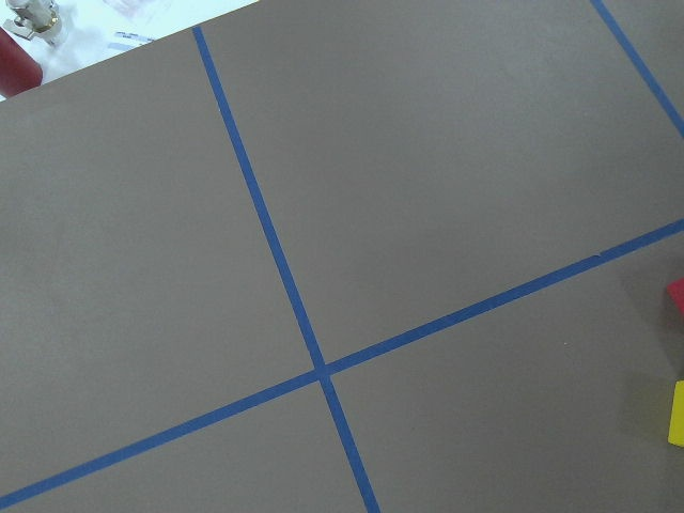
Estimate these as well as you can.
(1) Distance from the point at (586, 484) to the point at (125, 426)?
Options: 1.430 m | 0.606 m | 0.931 m | 0.395 m
Solution: 0.395 m
(2) Q: distance between the point at (87, 60) and the point at (183, 262)?
Options: 0.242 m | 0.152 m | 0.388 m | 0.620 m
Solution: 0.388 m
(3) Estimate the camera's range to the point at (183, 262).
Options: 0.240 m | 0.478 m
Solution: 0.478 m
(4) hey which is further back, the point at (586, 484) or the point at (87, 60)
Options: the point at (87, 60) | the point at (586, 484)
Solution: the point at (87, 60)
(5) Quick one: depth of the point at (657, 441)?
Options: 0.189 m | 0.405 m | 0.867 m
Solution: 0.405 m
